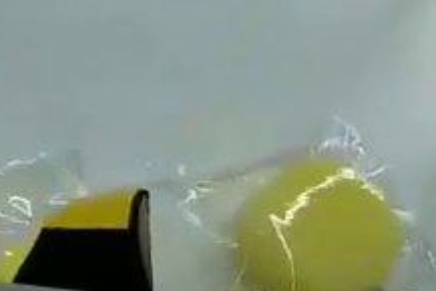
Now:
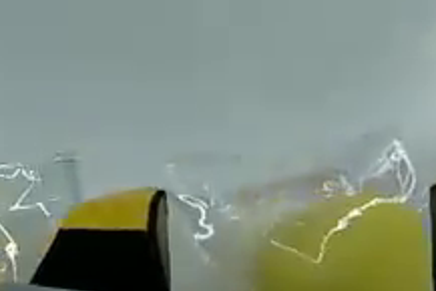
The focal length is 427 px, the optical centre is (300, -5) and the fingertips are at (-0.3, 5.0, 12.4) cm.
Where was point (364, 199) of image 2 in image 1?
[329, 169]
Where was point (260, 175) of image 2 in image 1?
[235, 157]
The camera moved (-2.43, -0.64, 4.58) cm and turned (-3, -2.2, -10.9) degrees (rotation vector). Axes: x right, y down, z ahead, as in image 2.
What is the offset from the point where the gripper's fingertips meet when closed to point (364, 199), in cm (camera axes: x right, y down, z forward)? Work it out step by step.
In image 1: (329, 169)
Lens distortion: too large to triangulate
Depth ~ 16.3 cm
Right of the camera ~ 2.7 cm
Down from the camera ~ 8.6 cm
Offset = (right, down, depth) - fingertips = (2.7, 8.6, 16.3) - (-0.3, 5.0, 12.4) = (3.0, 3.6, 3.9) cm
If I closed now, would that point be between the fingertips? no
